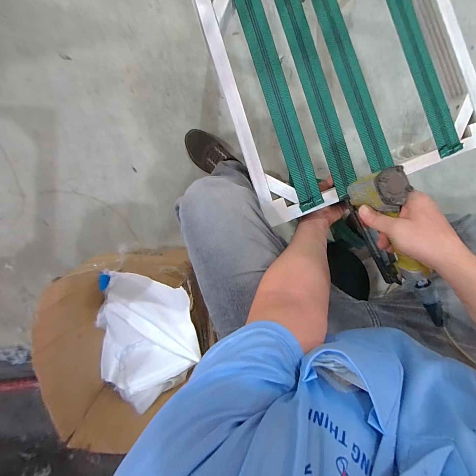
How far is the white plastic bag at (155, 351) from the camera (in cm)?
73.9
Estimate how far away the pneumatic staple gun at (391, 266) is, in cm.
42.3
